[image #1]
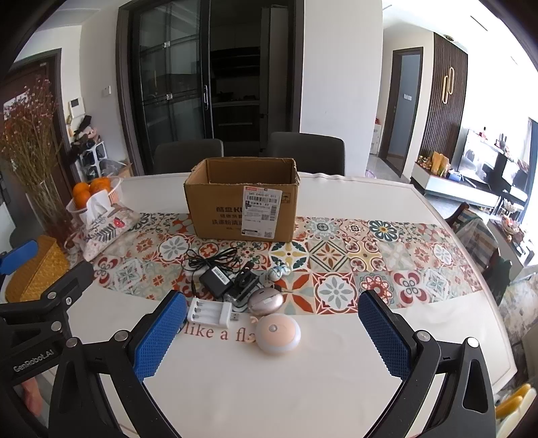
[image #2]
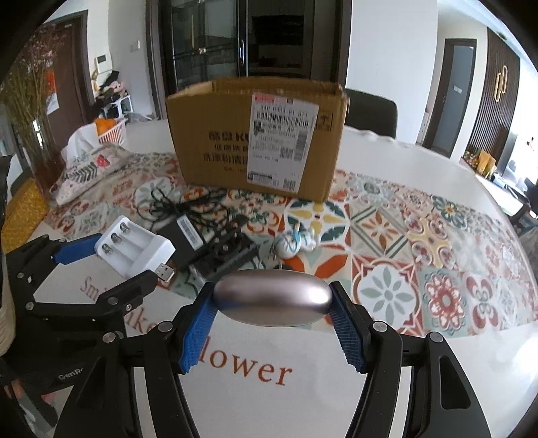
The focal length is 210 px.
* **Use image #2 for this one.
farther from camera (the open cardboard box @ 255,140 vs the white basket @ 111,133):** The white basket
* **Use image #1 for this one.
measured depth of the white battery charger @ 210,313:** 13.5 inches
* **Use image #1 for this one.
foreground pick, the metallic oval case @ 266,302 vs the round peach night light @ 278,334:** The round peach night light
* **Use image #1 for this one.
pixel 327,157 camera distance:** 36.1 inches
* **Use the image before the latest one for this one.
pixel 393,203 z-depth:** 25.5 inches
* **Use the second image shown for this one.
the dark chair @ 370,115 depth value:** 25.2 inches
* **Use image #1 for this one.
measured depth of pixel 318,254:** 18.4 inches
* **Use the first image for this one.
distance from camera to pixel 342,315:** 13.6 inches
